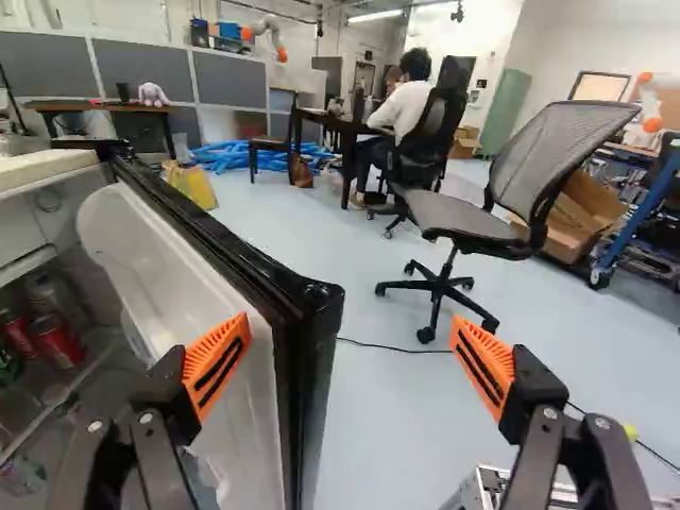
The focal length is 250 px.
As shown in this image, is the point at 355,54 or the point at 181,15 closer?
the point at 181,15

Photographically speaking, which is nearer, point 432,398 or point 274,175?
point 432,398

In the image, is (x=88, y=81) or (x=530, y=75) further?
(x=530, y=75)

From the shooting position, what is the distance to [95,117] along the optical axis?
2.42 m

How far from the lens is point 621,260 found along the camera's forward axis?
2141mm

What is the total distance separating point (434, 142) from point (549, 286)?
1.30 m

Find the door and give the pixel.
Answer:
[310,328]

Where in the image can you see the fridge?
(47, 240)

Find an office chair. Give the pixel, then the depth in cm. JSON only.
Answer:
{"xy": [461, 228], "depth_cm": 97.1}

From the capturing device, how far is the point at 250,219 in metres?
2.02

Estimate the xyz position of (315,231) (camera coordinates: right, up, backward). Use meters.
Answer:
(-0.280, 0.275, -2.015)

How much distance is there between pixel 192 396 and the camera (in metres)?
0.12

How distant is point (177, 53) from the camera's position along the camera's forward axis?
2595 millimetres

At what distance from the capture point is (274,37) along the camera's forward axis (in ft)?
10.40

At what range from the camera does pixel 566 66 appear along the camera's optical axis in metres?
5.22

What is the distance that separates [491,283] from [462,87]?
4.333 ft

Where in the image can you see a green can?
(10,364)

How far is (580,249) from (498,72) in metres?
5.42

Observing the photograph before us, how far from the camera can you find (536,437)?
0.09m

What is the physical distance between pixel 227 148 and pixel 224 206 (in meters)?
1.45

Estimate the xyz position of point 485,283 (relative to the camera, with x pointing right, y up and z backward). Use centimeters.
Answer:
(89.8, -11.6, -168.9)
